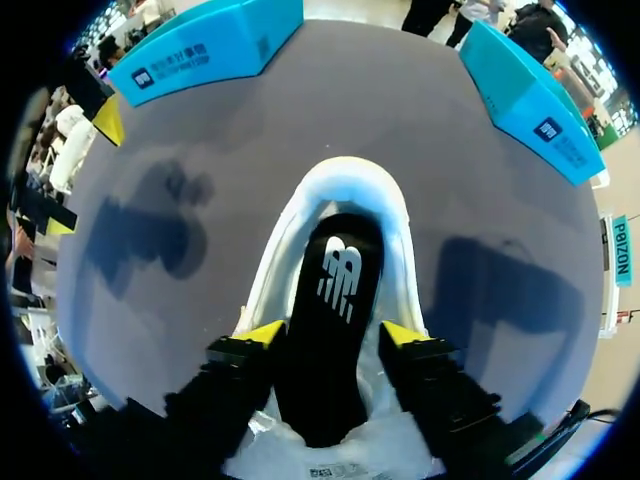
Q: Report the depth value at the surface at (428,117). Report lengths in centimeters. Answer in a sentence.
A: I'd estimate 23.4 cm.
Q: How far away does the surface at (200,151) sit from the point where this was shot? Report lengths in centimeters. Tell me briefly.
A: 21.1 cm from the camera.
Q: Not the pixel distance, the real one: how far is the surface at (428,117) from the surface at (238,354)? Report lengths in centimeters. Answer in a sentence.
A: It comes to 32.5 cm.
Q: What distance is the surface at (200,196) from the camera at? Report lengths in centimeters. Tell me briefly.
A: Depth: 20.0 cm.
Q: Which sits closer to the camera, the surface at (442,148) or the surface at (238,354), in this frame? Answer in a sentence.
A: I'd say the surface at (238,354).
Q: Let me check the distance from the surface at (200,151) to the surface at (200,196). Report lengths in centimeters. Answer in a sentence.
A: That's roughly 6.9 cm.
